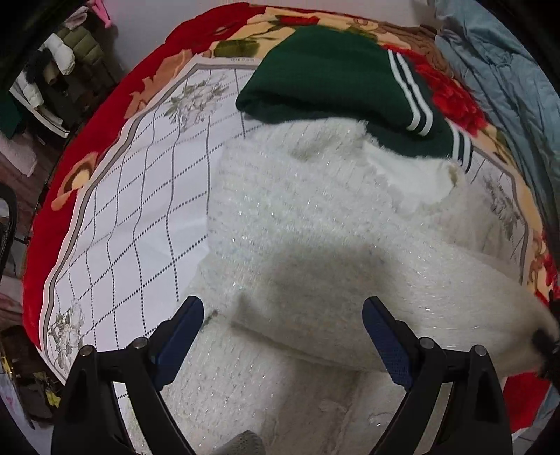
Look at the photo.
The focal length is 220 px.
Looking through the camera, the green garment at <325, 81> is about twenty-four centimetres away.
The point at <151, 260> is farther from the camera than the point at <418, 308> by four centimetres.
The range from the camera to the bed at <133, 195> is twenty-seven centimetres.
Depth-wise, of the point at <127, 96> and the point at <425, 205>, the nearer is the point at <425, 205>.
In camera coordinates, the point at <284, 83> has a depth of twenty-five centimetres.
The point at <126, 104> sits thirty-four centimetres from the camera.
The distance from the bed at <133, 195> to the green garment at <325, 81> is thirty-three centimetres.
